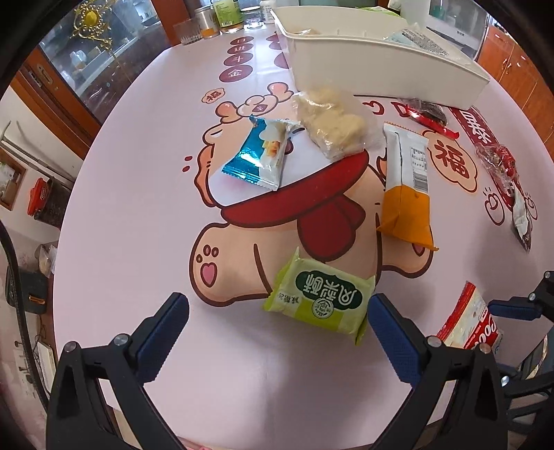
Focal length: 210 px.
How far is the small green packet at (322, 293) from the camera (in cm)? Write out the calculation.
Physical size ≈ 3.9 cm
Edge pixels: (311, 324), (333, 267)
Size in pixels = √((333 - 311)² + (324 - 267)²) = 61 px
Depth = focal length · physical size / size in pixels = 210 · 3.9 / 61 = 13.4 cm
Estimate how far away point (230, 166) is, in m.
0.176
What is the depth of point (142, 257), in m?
0.176
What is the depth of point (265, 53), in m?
0.288
